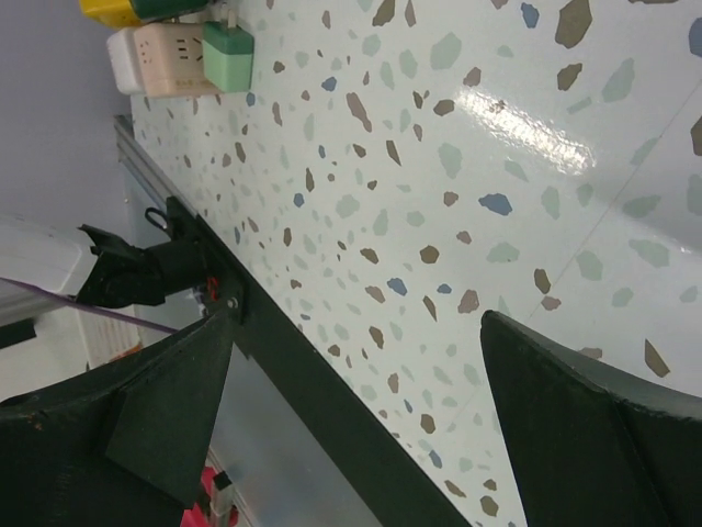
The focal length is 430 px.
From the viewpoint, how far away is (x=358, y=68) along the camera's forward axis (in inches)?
10.88

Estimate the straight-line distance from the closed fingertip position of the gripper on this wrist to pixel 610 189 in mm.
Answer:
132

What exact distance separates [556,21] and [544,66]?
1.8cm

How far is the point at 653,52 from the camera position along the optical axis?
165 mm

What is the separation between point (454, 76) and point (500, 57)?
0.03 meters

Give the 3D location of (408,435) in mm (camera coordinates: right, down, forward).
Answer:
(41, 137, 359)

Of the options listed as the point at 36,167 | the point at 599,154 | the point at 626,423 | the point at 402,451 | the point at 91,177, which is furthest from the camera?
the point at 91,177

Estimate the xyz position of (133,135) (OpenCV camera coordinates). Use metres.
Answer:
(-0.338, -0.201, 0.638)

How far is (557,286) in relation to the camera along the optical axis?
223mm

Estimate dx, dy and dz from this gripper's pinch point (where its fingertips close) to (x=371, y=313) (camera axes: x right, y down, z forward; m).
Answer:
(0.011, 0.017, 0.196)

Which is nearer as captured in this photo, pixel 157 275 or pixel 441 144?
pixel 441 144

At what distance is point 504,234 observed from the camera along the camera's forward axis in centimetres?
23.6

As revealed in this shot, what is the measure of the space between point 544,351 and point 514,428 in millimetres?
28

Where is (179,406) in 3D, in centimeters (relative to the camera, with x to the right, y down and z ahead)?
(-4.5, 3.4, 10.6)

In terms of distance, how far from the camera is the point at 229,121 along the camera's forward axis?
41.5cm

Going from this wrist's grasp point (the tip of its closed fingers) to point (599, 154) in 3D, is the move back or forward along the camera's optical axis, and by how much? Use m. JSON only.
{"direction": "forward", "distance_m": 0.040}

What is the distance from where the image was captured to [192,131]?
1.578ft

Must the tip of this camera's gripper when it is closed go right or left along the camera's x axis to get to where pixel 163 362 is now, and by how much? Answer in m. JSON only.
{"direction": "left", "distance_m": 0.043}

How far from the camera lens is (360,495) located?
443 mm

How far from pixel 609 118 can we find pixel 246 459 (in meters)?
0.68

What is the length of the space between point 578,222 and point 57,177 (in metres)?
0.72

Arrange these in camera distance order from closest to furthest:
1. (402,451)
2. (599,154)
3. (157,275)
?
(599,154)
(402,451)
(157,275)

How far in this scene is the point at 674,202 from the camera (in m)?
0.17

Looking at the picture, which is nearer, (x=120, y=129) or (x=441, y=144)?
(x=441, y=144)

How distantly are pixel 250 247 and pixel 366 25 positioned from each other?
0.27 metres

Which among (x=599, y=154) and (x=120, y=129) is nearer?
(x=599, y=154)

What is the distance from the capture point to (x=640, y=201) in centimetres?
18.3
